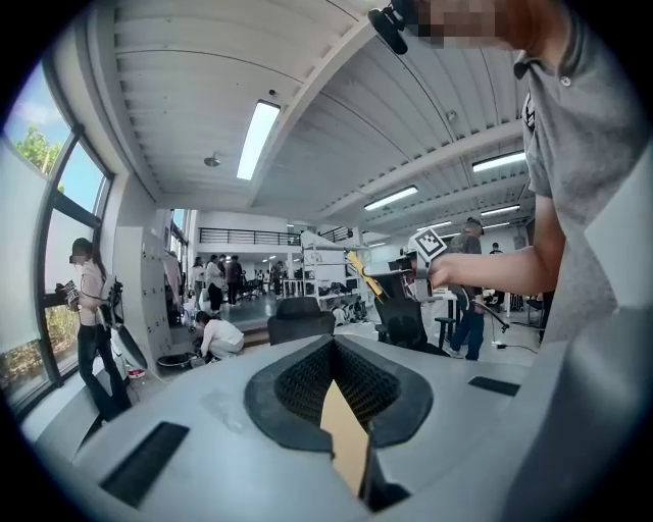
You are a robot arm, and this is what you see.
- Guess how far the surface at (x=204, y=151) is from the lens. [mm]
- 1502 millimetres
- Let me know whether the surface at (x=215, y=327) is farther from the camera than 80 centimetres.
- Yes
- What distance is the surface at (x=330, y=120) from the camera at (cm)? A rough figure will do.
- 143 centimetres
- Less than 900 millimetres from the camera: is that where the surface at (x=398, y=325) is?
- No
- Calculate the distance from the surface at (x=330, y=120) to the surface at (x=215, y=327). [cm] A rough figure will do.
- 312 centimetres
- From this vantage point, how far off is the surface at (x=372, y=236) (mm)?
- 5515 millimetres
